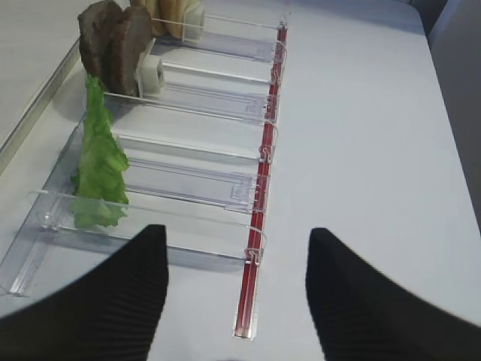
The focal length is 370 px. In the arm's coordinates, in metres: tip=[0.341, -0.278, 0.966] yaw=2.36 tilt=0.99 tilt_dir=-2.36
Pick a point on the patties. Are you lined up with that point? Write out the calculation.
Patties: pixel (113, 45)
Spot straight below the gripper: (237, 343)
Error right in the image ~ -0.107 m
Error up in the image ~ 0.216 m
Image right, in the arm's axes = (cos(yaw), sin(yaw)) = (cos(2.36), sin(2.36)) = (-0.710, 0.704)
Image up, in the arm's axes = (-sin(yaw), cos(yaw)) = (-0.704, -0.710)
Move = error right * image right + error up * image up = -0.107 * (-0.710, 0.704) + 0.216 * (-0.704, -0.710) = (-0.076, -0.229) m
Goal = tip + move = (0.341, -0.278) + (-0.076, -0.229) = (0.265, -0.507) m
Distance to move = sqrt((-0.076)**2 + (-0.229)**2) = 0.241 m
Lined up (within 0.02 m)? 0.241 >= 0.02, so no
